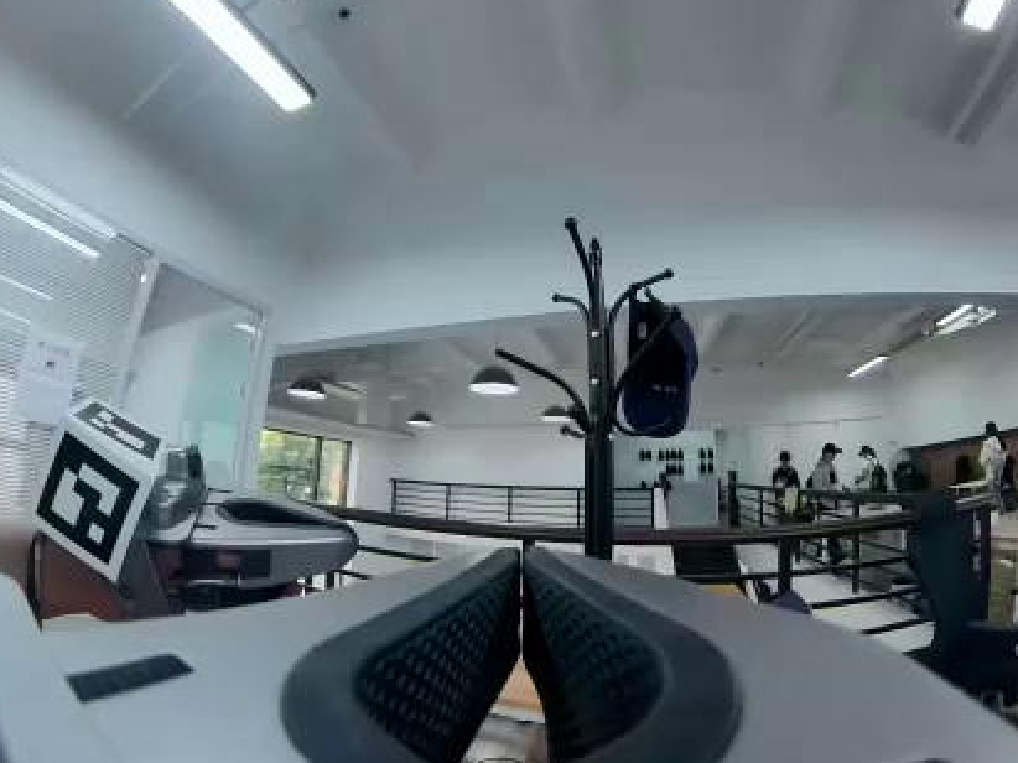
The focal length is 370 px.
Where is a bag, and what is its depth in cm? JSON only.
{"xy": [655, 370], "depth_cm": 70.2}
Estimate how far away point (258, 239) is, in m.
2.528
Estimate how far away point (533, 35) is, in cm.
184.6
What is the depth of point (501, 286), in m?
2.212
